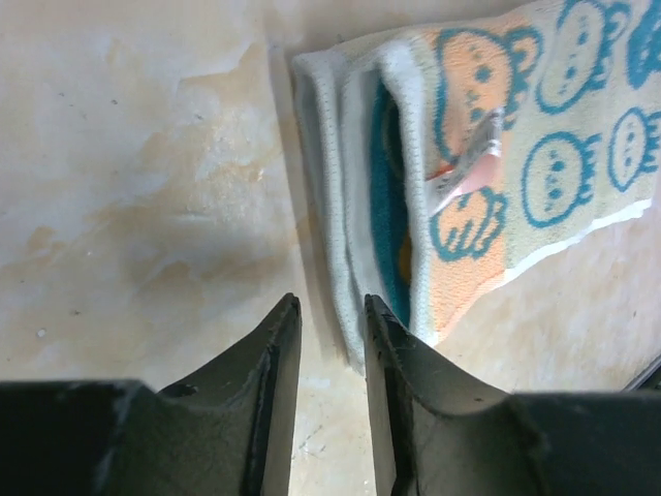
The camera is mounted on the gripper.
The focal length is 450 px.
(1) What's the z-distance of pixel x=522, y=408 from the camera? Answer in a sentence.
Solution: The scene depth at pixel x=522, y=408 is 1.4 inches.
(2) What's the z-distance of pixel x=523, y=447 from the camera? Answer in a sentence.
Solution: The scene depth at pixel x=523, y=447 is 1.4 inches.
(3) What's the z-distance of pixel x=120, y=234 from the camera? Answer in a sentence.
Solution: The scene depth at pixel x=120, y=234 is 5.0 inches.
